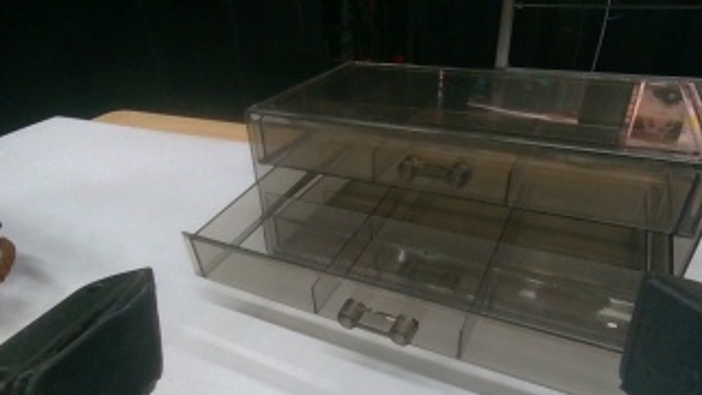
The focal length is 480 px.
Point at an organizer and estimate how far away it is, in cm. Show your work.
Location: (463, 210)
Edges: (250, 130), (690, 256)
Apparent span = sqrt((690 - 250)**2 + (256 - 130)**2) = 458 px
Real span ~ 23.2 cm
Distance = focal length * real span / apparent span = 480 * 23.2 / 458 = 24.3 cm
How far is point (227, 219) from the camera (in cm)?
27.0
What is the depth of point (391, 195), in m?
0.267
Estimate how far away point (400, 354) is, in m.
0.252
